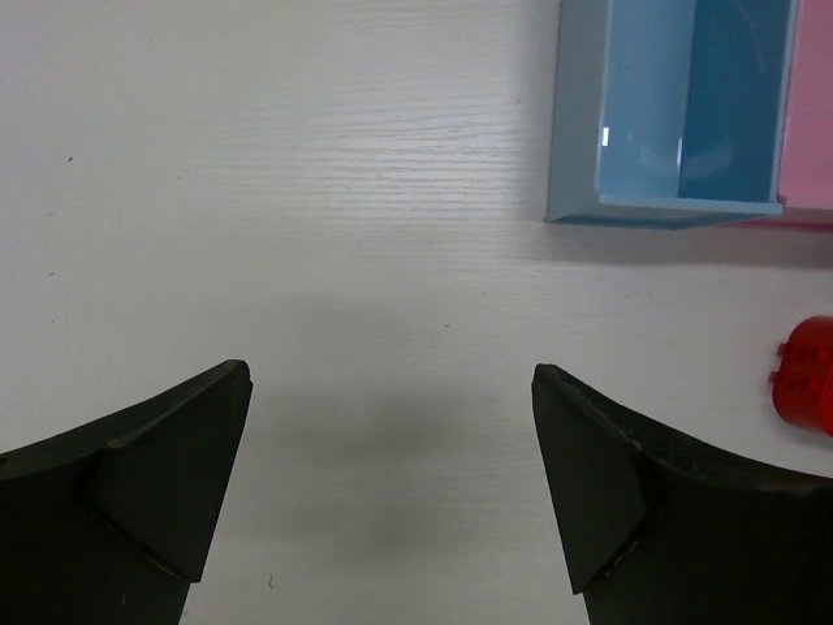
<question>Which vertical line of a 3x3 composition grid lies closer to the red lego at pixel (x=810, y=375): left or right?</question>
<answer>right</answer>
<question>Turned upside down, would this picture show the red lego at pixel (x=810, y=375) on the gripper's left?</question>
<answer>yes</answer>
